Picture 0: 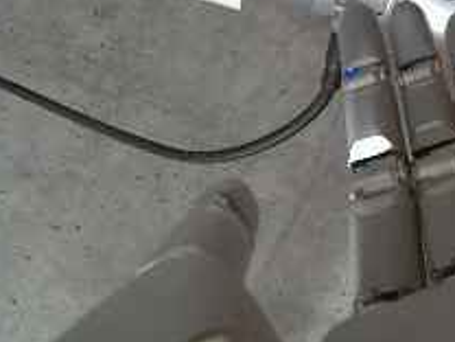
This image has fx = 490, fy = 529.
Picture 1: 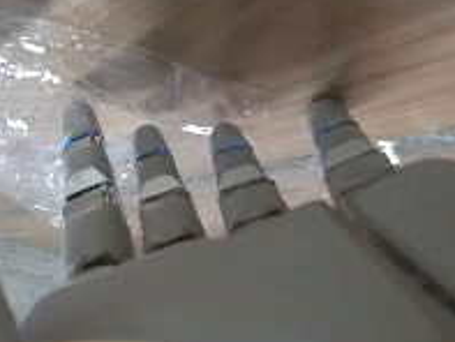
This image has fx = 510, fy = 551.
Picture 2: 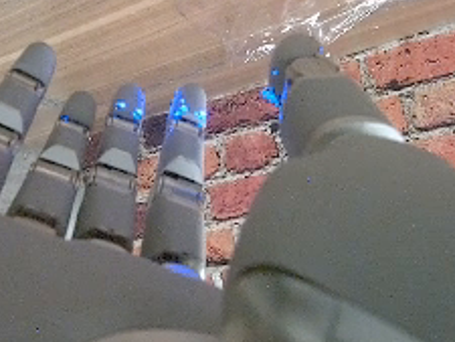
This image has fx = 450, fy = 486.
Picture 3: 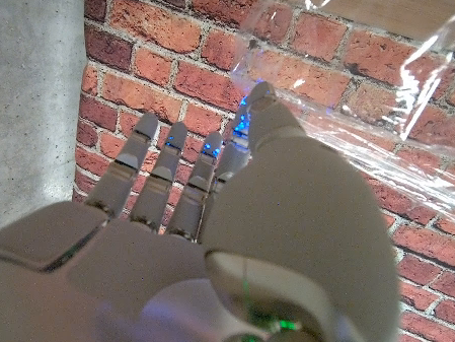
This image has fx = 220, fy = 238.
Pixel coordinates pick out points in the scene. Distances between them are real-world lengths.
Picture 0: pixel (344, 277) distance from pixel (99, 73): 58 cm
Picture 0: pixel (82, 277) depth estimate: 94 cm
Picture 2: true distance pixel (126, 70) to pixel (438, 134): 52 cm
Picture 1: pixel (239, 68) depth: 18 cm
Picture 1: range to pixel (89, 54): 16 cm
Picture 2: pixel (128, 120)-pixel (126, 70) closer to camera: pixel (128, 120)
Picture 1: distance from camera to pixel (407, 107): 20 cm
